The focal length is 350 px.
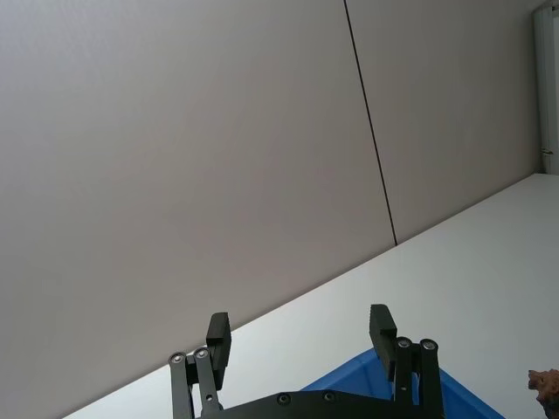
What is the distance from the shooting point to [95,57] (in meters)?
0.436

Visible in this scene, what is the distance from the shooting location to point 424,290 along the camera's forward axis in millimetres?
526

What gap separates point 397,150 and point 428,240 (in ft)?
0.597

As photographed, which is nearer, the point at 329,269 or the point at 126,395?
the point at 126,395

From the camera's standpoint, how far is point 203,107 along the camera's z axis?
500 mm

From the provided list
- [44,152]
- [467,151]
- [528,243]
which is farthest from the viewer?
[467,151]

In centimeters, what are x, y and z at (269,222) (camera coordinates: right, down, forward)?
(-1.9, 2.9, 57.2)

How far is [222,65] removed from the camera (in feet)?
1.642

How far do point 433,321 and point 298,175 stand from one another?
296mm

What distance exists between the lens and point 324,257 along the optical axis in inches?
24.70

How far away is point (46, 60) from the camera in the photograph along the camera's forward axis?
1.367 ft

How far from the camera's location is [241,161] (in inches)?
21.11

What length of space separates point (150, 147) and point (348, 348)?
386mm

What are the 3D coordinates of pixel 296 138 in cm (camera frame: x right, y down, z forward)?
(2.5, -10.9, 56.7)

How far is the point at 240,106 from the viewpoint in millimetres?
521

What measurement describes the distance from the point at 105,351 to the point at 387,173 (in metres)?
0.557

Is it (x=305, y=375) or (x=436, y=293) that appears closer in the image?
(x=305, y=375)

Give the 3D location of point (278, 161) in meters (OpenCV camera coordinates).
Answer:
(-0.005, -0.069, 0.561)

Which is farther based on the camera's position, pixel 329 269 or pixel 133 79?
pixel 329 269

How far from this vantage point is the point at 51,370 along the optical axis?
475mm

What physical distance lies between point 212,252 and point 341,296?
0.733 feet

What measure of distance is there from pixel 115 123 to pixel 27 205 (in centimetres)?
15.1

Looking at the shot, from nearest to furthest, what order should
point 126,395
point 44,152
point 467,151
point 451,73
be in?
1. point 44,152
2. point 126,395
3. point 451,73
4. point 467,151
